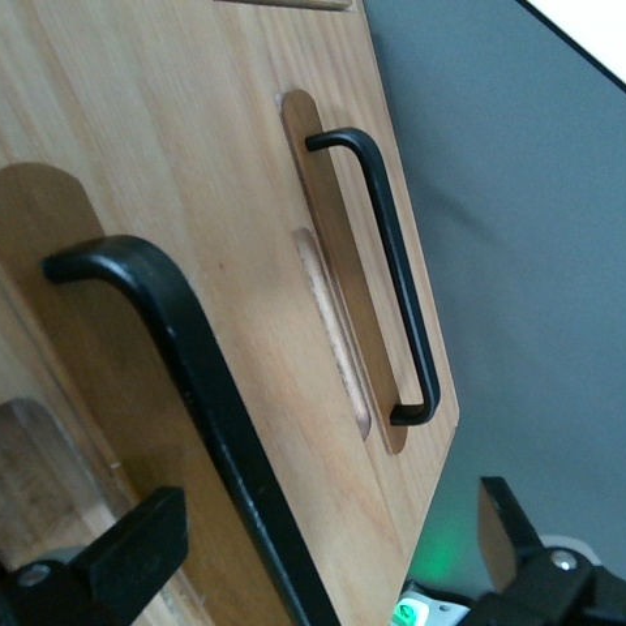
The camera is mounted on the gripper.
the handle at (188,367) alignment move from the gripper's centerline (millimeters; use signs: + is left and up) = [29, 46]
